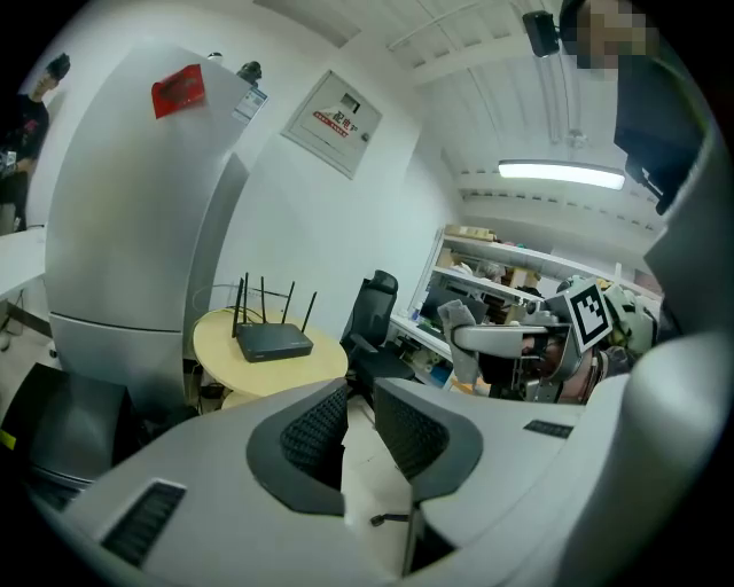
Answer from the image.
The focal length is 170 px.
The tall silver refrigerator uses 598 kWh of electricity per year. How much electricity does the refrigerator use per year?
598 kWh
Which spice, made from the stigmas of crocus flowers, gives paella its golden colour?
Saffron
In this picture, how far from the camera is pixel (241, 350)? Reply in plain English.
47.7 cm from the camera.
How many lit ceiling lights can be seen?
One
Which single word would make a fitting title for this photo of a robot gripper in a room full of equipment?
Workshop
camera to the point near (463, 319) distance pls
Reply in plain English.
Close to 19.1 cm.
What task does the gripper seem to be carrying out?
Reaching toward the router
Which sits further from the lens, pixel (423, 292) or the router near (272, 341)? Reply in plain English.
Pixel (423, 292), I'd say.
